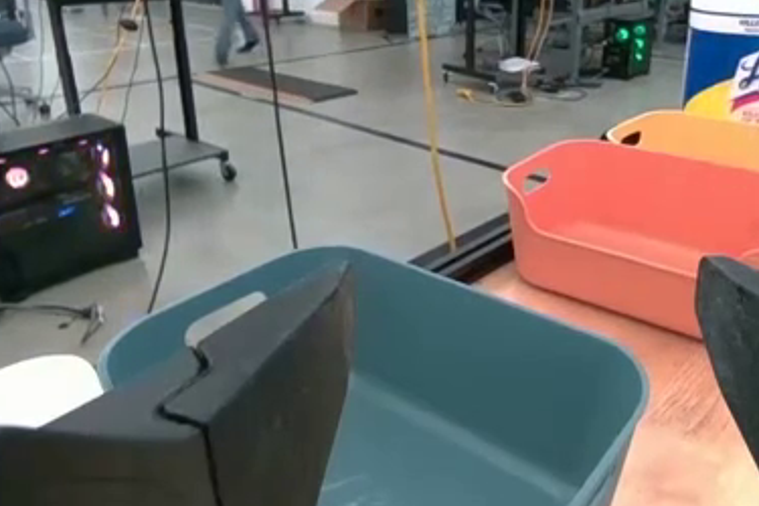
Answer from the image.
Input: What's the end-effector-frame vertical offset between the gripper's line and the teal bin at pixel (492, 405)?
Options: 164 mm down | 164 mm up
Output: 164 mm down
